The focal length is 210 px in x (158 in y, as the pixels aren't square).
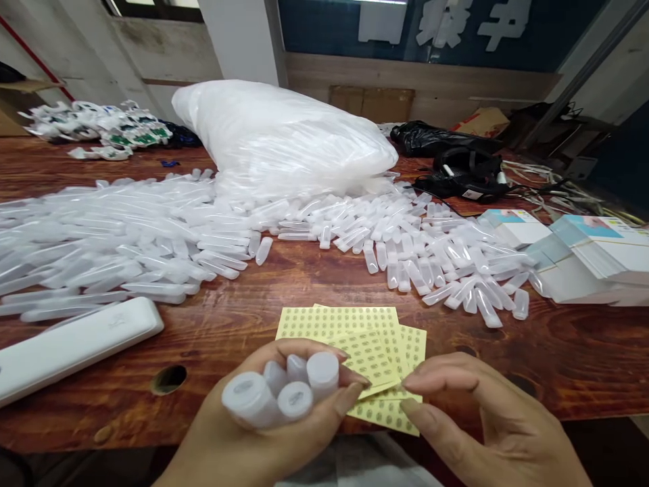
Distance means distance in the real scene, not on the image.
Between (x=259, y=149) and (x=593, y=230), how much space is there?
0.566 metres

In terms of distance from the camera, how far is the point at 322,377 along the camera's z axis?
0.121 m

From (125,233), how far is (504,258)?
0.640 m

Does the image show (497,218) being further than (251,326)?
Yes

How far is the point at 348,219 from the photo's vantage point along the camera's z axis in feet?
1.390

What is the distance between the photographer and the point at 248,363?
5.53 inches

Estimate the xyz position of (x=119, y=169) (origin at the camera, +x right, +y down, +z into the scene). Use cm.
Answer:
(-56.1, -27.3, 66.3)

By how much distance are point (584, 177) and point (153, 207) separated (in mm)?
1073

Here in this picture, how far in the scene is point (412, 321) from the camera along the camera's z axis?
0.286m

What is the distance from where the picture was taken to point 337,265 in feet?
1.210

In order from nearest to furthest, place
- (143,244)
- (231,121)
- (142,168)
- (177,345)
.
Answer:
(177,345) → (143,244) → (231,121) → (142,168)

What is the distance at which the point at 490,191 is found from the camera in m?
0.494

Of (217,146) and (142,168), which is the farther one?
(142,168)

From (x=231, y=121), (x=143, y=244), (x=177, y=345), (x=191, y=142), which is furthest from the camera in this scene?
(x=191, y=142)

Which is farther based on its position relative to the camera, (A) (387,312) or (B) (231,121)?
(B) (231,121)

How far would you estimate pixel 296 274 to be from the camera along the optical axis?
0.357 meters

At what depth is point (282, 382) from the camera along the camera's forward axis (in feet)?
0.444

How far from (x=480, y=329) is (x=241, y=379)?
307mm

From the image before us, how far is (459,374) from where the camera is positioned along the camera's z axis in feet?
0.415

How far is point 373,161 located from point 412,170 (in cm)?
34.6

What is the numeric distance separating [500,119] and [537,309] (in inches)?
80.68

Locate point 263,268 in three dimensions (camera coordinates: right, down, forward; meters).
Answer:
(-0.097, 0.054, 0.370)

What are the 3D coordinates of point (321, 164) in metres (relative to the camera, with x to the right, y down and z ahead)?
(-0.003, -0.200, 0.406)
